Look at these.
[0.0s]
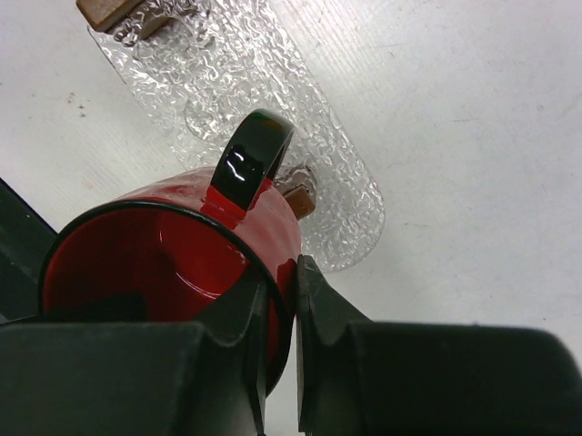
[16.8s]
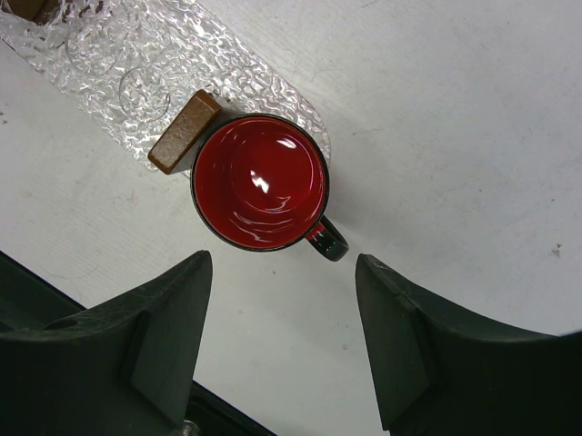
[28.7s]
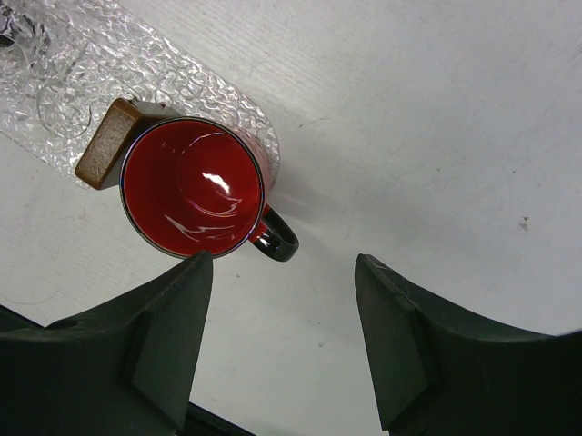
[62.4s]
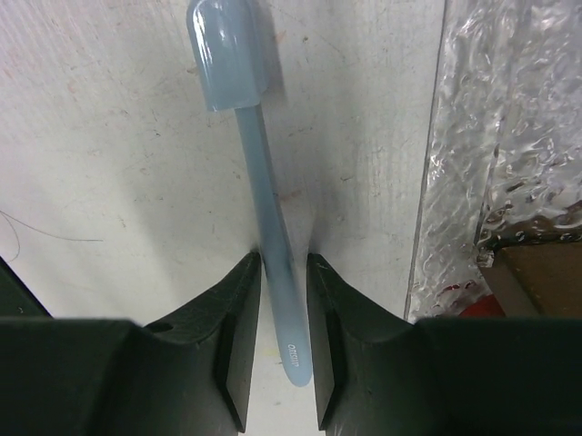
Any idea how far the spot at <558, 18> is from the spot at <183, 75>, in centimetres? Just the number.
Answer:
10.5
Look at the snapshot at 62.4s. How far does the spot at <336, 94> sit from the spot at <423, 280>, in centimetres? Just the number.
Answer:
8.9
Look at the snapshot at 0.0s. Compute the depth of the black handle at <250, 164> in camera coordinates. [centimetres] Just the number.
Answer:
10.8
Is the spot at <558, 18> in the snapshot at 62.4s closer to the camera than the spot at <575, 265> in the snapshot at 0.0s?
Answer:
yes
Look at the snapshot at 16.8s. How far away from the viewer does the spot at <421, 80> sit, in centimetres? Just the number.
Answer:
28.9
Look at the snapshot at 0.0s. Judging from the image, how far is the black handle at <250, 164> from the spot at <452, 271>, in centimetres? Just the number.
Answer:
30.2
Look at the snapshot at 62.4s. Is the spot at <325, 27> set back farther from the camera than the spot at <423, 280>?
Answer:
no
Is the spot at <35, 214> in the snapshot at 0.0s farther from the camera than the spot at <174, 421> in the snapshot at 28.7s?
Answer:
yes
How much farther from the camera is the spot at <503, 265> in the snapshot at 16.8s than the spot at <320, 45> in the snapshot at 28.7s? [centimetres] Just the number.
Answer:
4.3
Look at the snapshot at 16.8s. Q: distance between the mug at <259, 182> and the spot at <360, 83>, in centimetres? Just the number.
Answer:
11.7
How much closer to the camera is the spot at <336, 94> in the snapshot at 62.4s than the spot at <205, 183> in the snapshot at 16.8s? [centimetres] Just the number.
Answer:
13.2
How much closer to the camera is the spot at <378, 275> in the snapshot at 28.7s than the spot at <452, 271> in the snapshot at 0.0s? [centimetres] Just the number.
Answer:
23.2
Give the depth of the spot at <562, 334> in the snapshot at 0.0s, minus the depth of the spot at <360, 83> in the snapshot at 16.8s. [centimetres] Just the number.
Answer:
7.0
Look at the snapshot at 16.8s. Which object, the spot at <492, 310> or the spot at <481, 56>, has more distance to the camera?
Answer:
spot at <492, 310>
